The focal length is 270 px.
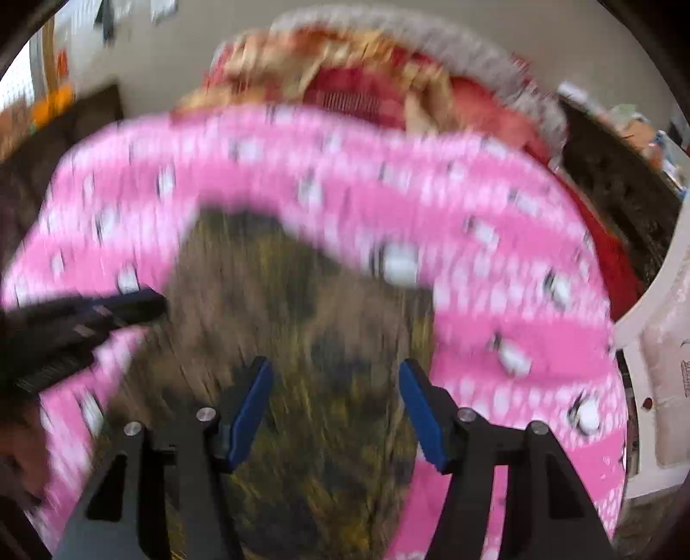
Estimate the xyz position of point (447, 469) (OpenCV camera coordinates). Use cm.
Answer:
(3.4, 5.2, 6.0)

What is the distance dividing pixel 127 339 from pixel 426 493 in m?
0.276

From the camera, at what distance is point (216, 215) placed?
0.247 meters

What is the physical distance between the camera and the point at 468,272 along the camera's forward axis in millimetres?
238

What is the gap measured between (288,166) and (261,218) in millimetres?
93

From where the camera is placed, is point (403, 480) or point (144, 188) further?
point (144, 188)

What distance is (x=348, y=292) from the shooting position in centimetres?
21.9

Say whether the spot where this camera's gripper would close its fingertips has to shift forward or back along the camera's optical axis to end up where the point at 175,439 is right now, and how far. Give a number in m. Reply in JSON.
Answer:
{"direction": "back", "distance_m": 0.069}

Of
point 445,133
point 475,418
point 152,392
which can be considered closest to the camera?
point 475,418

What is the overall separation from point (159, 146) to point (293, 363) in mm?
375

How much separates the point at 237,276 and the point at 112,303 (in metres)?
0.115

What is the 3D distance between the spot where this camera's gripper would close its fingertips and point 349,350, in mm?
72

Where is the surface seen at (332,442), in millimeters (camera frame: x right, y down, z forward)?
(-1, 104, 164)

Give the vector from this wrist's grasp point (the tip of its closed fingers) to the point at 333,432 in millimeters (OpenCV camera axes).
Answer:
(-1, 61, 39)

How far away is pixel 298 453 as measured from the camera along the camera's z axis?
15.8cm

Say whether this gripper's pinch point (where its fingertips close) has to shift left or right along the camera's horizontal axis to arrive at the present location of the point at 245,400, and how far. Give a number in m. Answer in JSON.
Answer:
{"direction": "left", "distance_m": 0.032}

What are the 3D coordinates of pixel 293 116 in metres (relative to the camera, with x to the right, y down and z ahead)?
(-0.069, -0.302, 0.377)

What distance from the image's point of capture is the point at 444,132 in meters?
0.570

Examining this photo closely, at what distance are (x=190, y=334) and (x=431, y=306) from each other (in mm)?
210

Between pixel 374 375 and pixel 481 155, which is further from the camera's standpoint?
pixel 481 155

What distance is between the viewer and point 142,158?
0.278m

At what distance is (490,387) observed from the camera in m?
0.189

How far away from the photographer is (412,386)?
10.0cm

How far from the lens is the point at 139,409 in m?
0.152

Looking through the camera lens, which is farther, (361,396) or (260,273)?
(260,273)

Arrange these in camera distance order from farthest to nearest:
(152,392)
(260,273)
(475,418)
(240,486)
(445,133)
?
(445,133) → (260,273) → (152,392) → (240,486) → (475,418)

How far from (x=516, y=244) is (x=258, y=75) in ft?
2.104
